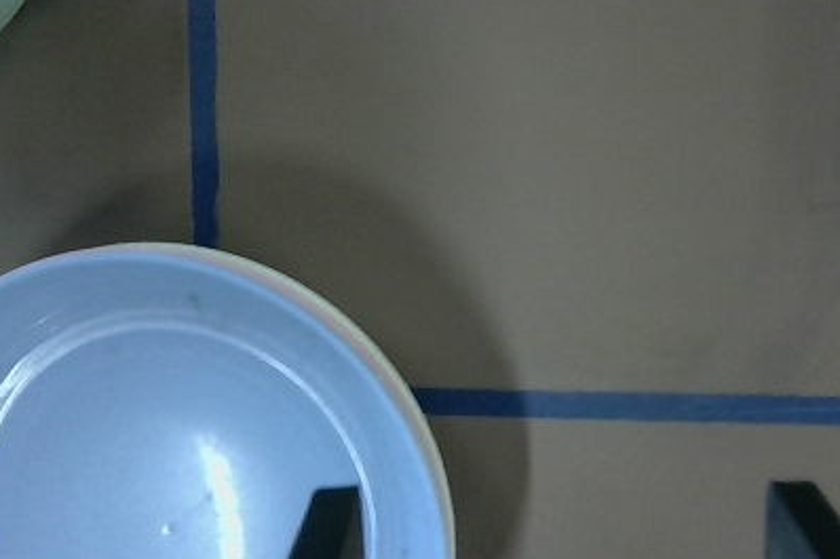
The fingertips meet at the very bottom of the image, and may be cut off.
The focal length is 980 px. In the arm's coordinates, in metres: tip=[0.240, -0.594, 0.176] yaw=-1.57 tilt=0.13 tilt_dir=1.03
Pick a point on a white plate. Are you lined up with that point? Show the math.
White plate: at (98, 450)
Where the gripper would land: (586, 335)
Error right in the image ≈ -0.176 m
Error up in the image ≈ -0.041 m
Image right, in the arm's axes = (cos(yaw), sin(yaw)) = (cos(-1.57), sin(-1.57)) = (0.001, -1.000)
Image up, in the arm's axes = (-sin(yaw), cos(yaw)) = (1.000, 0.001)
Move = error right × image right + error up × image up = -0.176 × (0.001, -1.000) + (-0.041) × (1.000, 0.001) = (-0.041, 0.176) m
New position = tip + move = (0.240, -0.594) + (-0.041, 0.176) = (0.199, -0.418) m
Length of the move = √((-0.041)² + 0.176²) = 0.181 m
Lined up (within 0.02 m)? 0.181 ≥ 0.02, so no
